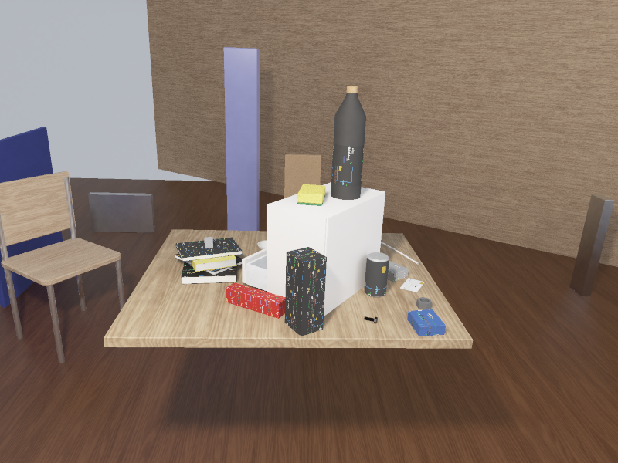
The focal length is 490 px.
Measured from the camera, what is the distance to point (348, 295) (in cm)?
144.6

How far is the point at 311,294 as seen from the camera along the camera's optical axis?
1222 mm

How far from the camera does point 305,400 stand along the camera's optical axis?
226.0cm

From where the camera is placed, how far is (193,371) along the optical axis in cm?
243.6

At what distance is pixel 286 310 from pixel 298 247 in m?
0.17

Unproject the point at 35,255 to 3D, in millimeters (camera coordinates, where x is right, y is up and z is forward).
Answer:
(-1434, -123, 2574)

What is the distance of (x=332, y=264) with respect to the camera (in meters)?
1.32

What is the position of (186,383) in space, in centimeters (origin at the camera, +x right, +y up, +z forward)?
(-58.4, -72.8, 234.4)

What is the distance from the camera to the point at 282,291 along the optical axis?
1395 millimetres

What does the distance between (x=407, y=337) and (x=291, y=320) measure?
30.0 centimetres

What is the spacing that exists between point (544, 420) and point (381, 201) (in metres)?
1.43

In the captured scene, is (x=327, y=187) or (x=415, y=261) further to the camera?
(x=415, y=261)

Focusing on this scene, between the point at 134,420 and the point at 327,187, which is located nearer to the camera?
the point at 327,187

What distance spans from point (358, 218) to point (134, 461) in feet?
4.35

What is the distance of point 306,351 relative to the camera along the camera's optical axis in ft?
8.65

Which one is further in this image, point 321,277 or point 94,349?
point 94,349

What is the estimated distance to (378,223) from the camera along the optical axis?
1.52m
